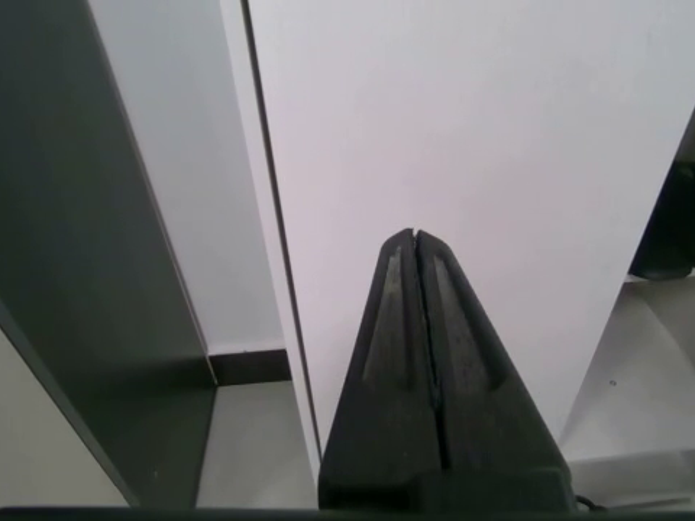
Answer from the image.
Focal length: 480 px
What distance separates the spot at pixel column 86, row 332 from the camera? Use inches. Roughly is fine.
About 17 in.
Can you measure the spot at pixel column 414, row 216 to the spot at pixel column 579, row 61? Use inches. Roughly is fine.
About 5 in.
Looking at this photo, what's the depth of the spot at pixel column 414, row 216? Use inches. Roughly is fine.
About 12 in.
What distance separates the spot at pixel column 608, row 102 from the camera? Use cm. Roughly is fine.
About 26 cm.
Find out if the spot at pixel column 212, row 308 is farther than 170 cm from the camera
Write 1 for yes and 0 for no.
0
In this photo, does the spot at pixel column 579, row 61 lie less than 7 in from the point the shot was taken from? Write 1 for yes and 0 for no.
0
